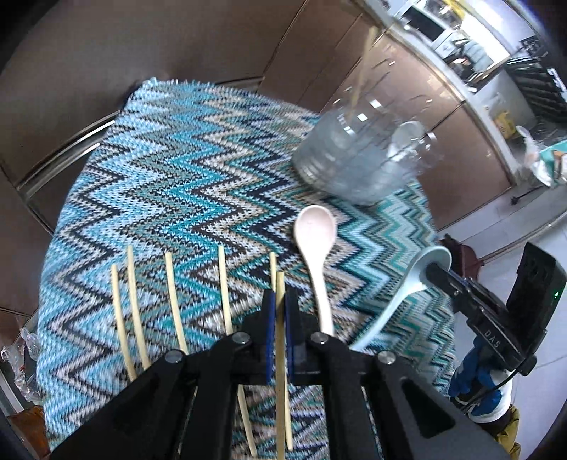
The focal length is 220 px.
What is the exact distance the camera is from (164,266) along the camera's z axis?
0.516ft

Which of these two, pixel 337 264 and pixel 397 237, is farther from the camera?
pixel 397 237

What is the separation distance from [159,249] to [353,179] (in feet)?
0.692

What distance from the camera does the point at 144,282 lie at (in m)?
0.145

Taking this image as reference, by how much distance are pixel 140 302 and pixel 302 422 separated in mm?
175

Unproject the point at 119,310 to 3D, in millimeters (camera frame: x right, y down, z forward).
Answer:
(-123, 55, 126)

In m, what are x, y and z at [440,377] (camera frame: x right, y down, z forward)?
(0.273, 0.237, 0.237)

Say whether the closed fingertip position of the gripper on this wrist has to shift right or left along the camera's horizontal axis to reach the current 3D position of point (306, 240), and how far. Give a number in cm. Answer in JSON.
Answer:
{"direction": "right", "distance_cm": 2.5}

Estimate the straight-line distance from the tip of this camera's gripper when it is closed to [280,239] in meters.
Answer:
0.088

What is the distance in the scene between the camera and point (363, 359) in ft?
0.221

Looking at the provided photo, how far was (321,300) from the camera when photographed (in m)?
0.193

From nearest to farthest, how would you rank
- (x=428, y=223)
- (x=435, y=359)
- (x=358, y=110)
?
(x=358, y=110)
(x=435, y=359)
(x=428, y=223)

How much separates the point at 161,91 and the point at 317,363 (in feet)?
1.150

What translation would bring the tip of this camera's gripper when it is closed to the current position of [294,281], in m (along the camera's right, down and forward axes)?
(0.013, 0.005, 0.070)

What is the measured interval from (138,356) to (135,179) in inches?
6.24

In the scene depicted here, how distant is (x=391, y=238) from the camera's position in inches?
11.38

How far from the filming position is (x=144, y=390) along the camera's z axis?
0.046 metres

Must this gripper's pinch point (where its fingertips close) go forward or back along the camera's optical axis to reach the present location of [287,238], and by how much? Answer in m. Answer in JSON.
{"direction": "forward", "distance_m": 0.085}

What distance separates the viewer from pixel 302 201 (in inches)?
9.56

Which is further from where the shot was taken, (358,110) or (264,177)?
(264,177)

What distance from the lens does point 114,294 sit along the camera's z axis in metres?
0.128

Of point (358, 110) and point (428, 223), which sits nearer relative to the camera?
point (358, 110)

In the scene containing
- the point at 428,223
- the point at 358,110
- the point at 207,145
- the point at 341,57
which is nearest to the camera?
the point at 358,110

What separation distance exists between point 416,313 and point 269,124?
1.120 ft

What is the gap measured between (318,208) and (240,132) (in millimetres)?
138

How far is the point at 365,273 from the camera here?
241mm

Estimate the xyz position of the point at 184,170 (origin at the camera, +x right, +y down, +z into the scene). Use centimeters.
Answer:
(-9.8, -6.9, 19.7)
